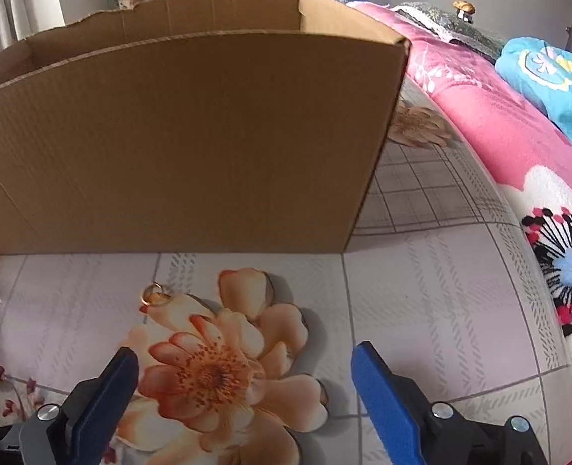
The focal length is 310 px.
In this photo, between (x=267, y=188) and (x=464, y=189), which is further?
(x=464, y=189)

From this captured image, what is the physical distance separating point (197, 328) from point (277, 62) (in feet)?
0.38

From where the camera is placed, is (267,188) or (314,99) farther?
(267,188)

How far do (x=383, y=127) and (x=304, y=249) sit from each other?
0.260 ft

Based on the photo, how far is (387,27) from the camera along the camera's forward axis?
0.295ft

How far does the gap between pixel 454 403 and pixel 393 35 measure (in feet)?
0.48

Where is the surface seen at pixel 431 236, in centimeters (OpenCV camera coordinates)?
(8.7, 0.0, 17.0)

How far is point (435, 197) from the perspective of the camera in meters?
0.19

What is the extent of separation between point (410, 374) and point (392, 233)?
8.3 cm

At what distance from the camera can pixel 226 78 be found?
8.6 cm

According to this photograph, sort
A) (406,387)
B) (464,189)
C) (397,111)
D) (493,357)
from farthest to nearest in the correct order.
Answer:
(397,111) > (464,189) > (493,357) > (406,387)

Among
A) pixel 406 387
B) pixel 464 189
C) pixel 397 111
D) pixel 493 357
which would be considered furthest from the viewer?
pixel 397 111

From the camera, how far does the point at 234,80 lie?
8.7 centimetres

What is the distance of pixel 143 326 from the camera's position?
0.13 meters

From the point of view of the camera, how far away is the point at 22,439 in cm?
4.0

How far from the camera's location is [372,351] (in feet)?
0.33

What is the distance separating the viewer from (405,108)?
0.884 ft

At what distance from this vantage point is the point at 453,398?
11.0 centimetres

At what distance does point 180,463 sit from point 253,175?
0.397 ft

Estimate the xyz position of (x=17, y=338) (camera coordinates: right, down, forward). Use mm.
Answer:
(-146, 55, 114)

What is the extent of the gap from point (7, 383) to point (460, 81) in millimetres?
531

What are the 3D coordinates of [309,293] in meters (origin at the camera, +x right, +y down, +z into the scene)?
(0.012, 0.030, 0.151)

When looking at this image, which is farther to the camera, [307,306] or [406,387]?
[307,306]
